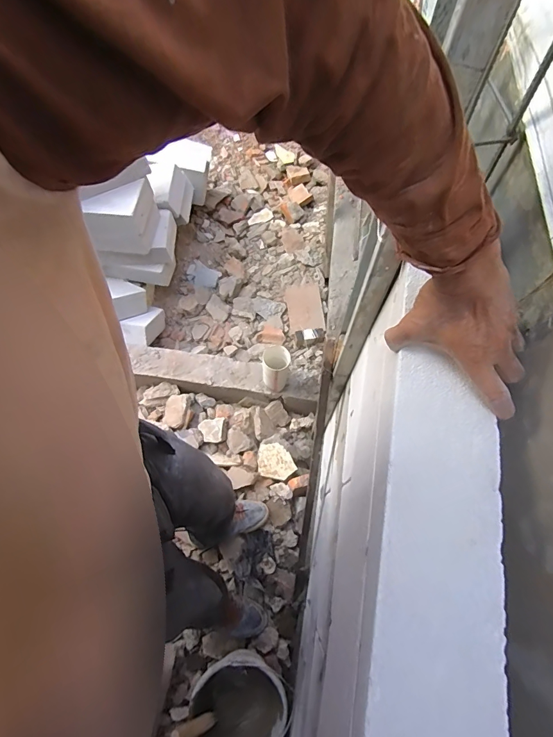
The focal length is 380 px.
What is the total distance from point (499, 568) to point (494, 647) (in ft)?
0.184

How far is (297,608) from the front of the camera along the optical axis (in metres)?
1.231

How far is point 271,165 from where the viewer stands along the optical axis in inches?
87.58

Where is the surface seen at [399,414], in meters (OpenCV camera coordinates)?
(0.119, 0.044, 0.371)

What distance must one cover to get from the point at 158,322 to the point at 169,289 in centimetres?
28.2

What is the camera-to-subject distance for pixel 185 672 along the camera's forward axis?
1219mm

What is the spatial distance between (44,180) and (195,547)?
4.529 ft

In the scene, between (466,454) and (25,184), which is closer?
(25,184)

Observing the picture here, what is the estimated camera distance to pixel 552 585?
1.095ft

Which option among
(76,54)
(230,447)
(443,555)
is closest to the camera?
(76,54)

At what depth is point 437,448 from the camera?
36.0 cm

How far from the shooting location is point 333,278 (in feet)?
5.866

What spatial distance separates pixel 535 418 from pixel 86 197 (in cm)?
152.0

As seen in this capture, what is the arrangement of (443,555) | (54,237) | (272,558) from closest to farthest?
(54,237), (443,555), (272,558)

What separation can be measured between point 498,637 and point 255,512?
1.117 m

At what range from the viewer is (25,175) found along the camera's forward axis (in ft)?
0.496

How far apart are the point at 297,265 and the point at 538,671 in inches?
71.74

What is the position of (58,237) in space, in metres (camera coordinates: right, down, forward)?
(-0.107, -0.064, 0.189)

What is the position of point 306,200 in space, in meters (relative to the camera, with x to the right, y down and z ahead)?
(0.166, -0.934, 2.141)

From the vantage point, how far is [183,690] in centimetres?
120.1

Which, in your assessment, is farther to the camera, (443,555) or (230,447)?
(230,447)

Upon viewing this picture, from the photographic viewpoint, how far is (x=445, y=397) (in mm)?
381

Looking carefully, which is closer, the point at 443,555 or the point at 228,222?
the point at 443,555
